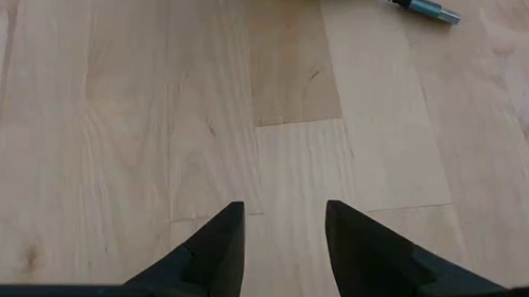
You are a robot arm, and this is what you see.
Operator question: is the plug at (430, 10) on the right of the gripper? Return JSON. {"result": true}
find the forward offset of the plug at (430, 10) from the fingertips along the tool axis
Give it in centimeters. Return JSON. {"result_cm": 11.6}
